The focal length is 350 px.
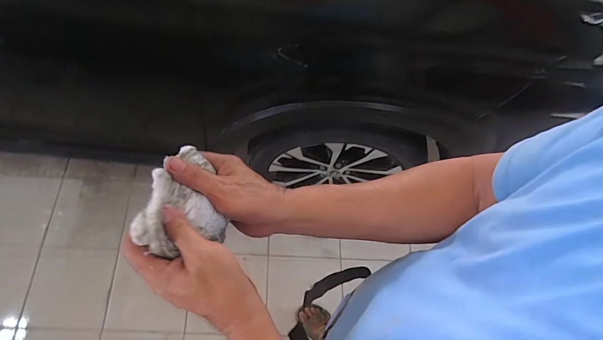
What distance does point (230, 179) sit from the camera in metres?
0.366

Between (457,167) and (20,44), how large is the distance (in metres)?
1.005

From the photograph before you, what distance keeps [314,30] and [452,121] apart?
1.380ft

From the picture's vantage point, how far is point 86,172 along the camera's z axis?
1431mm

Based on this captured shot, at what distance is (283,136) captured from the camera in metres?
1.013

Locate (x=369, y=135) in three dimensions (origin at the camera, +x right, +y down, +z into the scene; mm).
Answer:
(186, -94, 996)

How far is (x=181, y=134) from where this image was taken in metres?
1.063

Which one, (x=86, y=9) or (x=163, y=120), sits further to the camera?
(x=163, y=120)

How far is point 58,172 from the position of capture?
55.76 inches

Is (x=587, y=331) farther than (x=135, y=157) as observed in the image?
No

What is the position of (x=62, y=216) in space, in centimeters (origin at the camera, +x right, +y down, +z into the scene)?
(-97.6, 19.1, 135.6)

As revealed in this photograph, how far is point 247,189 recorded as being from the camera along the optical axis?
35.9 cm

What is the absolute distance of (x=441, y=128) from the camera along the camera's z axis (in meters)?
0.921

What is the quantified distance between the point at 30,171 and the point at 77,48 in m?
0.873

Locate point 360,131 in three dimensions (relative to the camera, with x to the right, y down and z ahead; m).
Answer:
(0.157, -0.105, 0.970)

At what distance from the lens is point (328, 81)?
81.9 cm

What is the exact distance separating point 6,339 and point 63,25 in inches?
43.77

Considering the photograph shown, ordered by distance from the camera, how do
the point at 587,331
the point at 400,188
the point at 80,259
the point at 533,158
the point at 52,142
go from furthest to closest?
the point at 80,259
the point at 52,142
the point at 400,188
the point at 533,158
the point at 587,331

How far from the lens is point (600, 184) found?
233mm

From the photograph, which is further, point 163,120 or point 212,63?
point 163,120

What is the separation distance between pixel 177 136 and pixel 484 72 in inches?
33.14

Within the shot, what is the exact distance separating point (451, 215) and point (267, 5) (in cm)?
55.9

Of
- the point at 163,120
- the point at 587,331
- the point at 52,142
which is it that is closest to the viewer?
the point at 587,331
